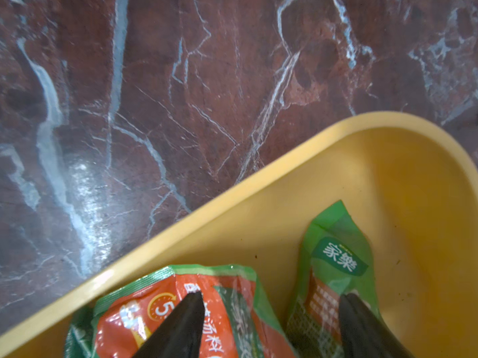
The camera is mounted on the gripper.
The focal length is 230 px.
Work out how much the end effector should move sideways and vertically to point at the bag @ x=244, y=343. Use inches.
Answer:
left by 0.5, down by 1.0
How far do I need to slide sideways to line up with the yellow tray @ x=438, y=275? Use inches.
Answer:
right by 3.9
Sideways, where's the green packet @ x=336, y=257 compared to the fingertips? Use inches.
Answer:
right by 1.5
How far in front of the tool tip does the green packet @ x=336, y=257 sit along the gripper's axis, ignoring sideways offset? Use inches. Leave out the unit.
Answer:
1.3
How far to go forward till I'm level with the yellow tray? Use inches. Leave out the unit.
Answer:
1.3
Camera distance of the bag @ x=244, y=343? Use inches. Leave out the unit.
Answer:
4.1
